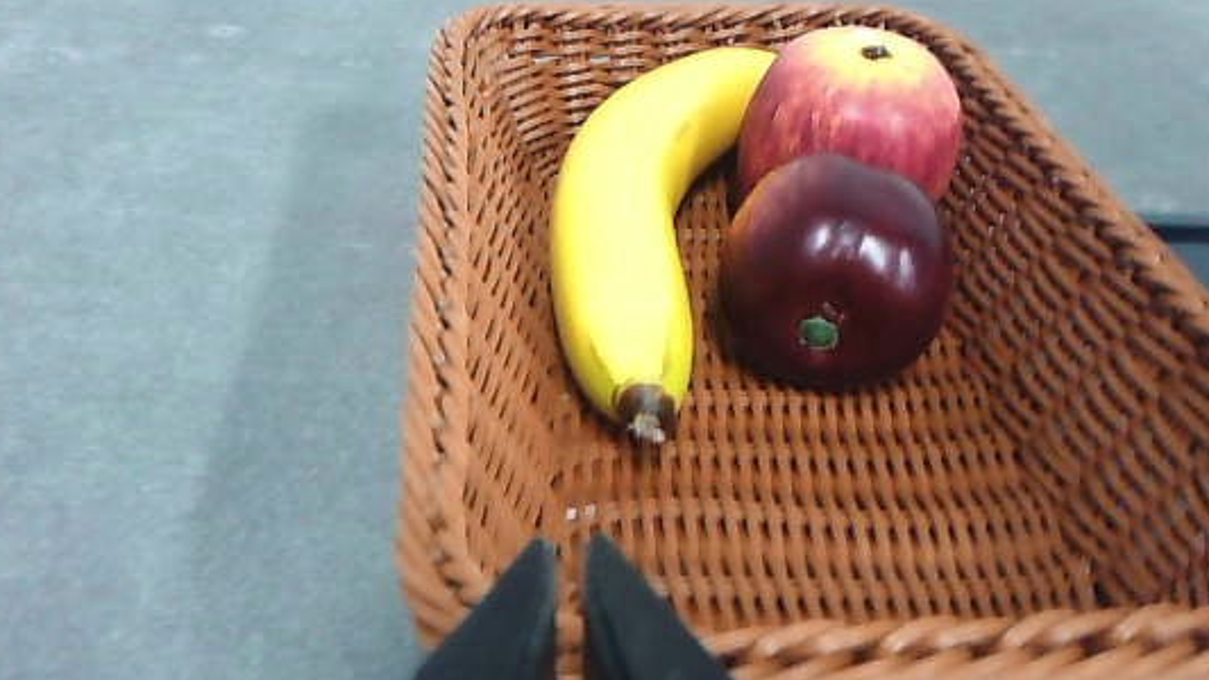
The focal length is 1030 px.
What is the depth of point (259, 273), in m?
0.349
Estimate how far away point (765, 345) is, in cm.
28.8
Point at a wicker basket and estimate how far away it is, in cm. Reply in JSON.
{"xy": [509, 434], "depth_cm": 24.3}
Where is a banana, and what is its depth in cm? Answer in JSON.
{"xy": [633, 230], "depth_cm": 28.8}
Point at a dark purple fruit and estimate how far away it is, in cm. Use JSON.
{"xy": [833, 268], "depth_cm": 27.0}
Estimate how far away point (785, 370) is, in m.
0.290
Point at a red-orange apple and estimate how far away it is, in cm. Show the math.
Location: (854, 105)
Edge pixels: (750, 104), (960, 117)
Apparent size = sqrt((960 - 750)^2 + (117 - 104)^2) = 210 px
Actual size ≈ 6.5 cm
Depth = focal length * actual size / apparent size = 1030 * 6.5 / 210 = 31.9 cm
